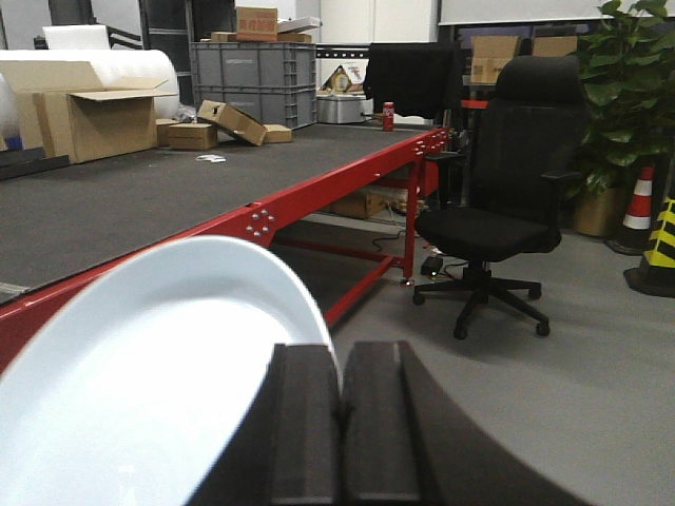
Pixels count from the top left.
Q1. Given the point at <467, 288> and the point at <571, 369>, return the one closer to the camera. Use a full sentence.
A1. Of the point at <467, 288> and the point at <571, 369>, the shallower in depth is the point at <571, 369>.

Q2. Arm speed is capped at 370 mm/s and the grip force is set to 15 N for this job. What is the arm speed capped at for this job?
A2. The arm speed is capped at 370 mm/s.

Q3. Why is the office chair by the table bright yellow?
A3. It's black, not yellow.

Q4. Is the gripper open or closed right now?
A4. It looks closed.

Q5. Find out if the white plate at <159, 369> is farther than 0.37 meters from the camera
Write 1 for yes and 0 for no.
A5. 0

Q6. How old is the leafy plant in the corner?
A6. I can't tell the plant's age from a photo.

